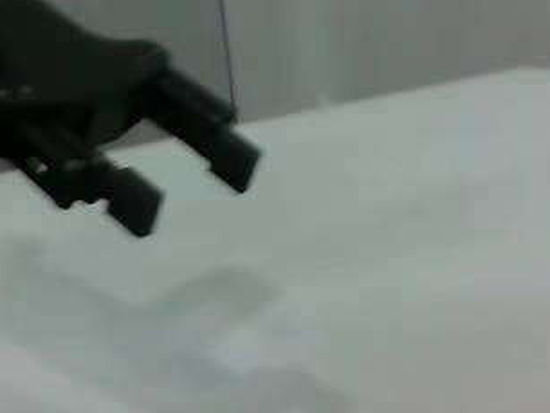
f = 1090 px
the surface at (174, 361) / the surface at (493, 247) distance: 19.8 centimeters
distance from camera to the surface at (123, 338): 58.1 centimeters
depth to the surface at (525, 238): 63.7 centimeters
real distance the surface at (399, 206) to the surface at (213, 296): 14.4 centimeters
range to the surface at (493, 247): 63.0 centimeters
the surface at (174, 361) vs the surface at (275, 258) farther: the surface at (275, 258)
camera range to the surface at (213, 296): 61.0 centimeters
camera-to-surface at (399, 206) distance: 68.6 centimeters
